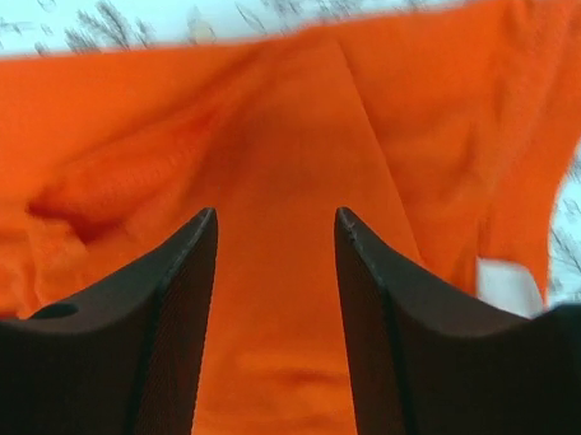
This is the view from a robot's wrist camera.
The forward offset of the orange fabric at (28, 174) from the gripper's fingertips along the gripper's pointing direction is 2.1 inches.
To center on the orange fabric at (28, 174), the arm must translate left.
